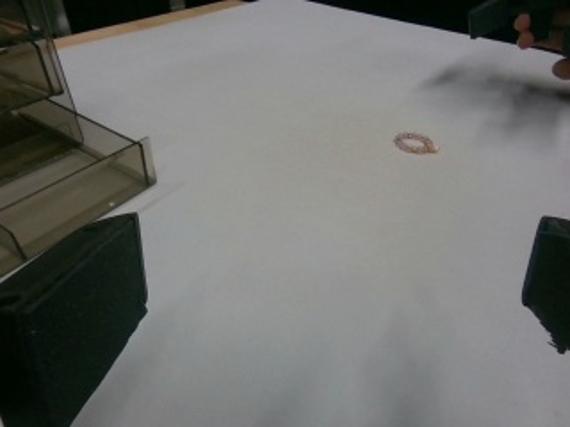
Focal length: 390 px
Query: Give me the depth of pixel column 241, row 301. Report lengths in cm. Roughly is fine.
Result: 17 cm
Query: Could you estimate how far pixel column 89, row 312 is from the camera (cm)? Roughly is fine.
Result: 7 cm
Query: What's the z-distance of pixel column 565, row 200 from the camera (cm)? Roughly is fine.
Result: 25 cm
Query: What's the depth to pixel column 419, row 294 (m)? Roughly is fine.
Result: 0.18 m
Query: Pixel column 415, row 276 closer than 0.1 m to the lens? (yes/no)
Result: no
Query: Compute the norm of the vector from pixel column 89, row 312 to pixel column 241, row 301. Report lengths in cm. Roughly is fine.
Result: 11 cm
